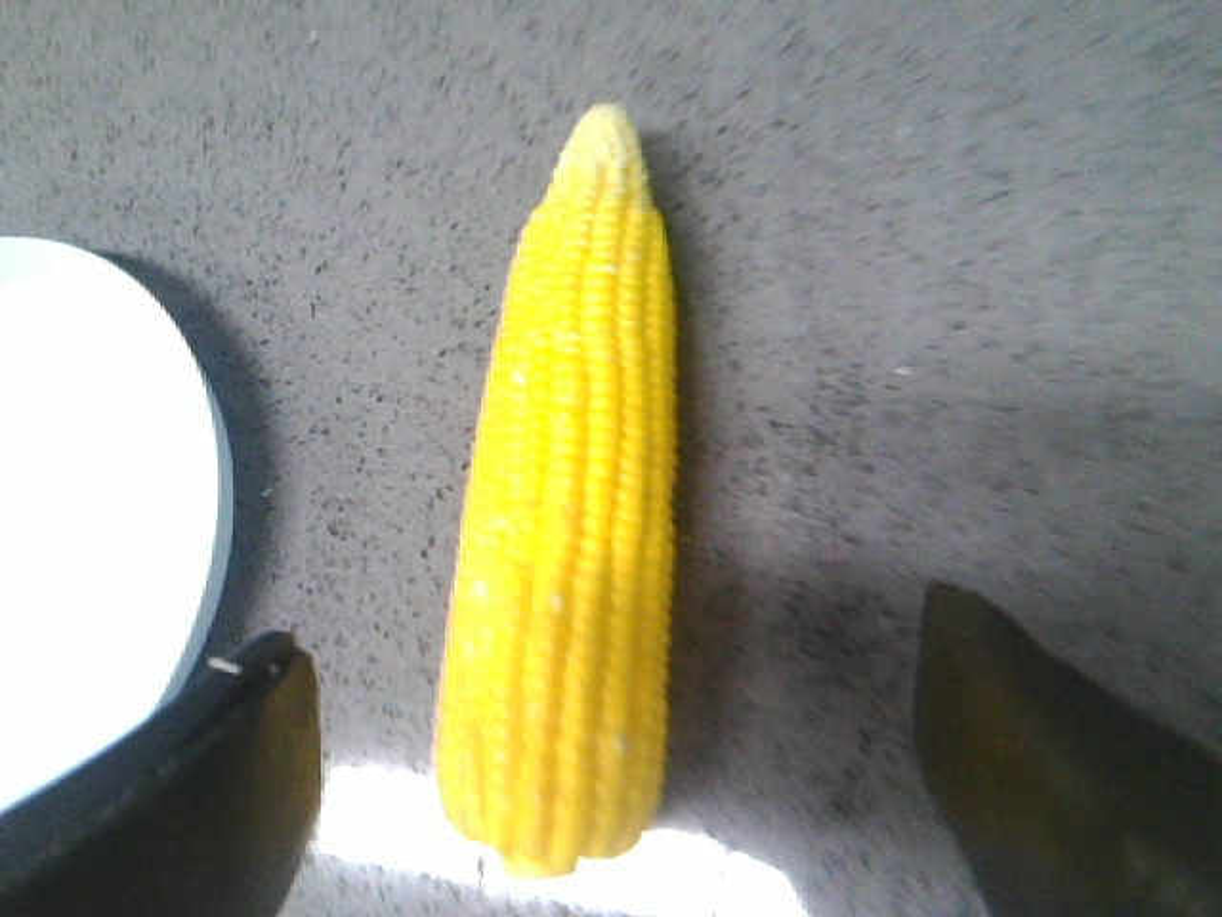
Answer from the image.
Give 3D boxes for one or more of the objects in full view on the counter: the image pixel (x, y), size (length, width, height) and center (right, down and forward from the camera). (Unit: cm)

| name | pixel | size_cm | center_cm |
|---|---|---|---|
| yellow corn cob | [550, 738] | [18.0, 4.7, 4.5] | [-0.4, -0.1, 22.9] |

